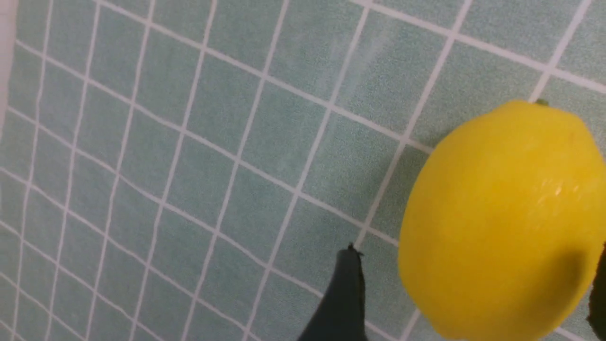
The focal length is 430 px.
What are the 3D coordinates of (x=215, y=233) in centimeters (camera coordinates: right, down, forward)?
(-5.9, 3.3, 26.0)

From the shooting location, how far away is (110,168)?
288 millimetres

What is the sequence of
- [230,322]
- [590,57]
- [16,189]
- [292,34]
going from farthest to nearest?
[16,189]
[230,322]
[292,34]
[590,57]

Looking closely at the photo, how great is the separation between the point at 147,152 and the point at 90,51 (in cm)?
7.5

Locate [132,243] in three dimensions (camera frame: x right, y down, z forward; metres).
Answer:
(-0.123, 0.044, 0.294)

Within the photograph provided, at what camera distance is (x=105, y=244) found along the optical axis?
0.31 metres

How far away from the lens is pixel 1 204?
0.35 metres

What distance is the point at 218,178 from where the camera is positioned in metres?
0.25

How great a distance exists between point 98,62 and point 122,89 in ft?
0.08

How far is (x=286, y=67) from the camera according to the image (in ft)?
0.71

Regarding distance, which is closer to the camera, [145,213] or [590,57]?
[590,57]

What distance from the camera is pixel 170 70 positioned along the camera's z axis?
25.0 cm

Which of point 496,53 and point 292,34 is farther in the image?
point 292,34

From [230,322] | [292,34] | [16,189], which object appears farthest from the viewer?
[16,189]

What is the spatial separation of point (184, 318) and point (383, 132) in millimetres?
185

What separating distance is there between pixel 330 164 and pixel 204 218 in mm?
93

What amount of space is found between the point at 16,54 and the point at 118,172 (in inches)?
4.68

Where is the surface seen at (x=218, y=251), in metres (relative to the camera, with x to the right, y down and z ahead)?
(-0.057, 0.045, 0.262)

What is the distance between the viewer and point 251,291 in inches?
10.08

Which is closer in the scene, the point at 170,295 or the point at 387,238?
the point at 387,238

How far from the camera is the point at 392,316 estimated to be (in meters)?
0.22

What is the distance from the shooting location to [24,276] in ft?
1.18

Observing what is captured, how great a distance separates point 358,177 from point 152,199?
14.2 cm
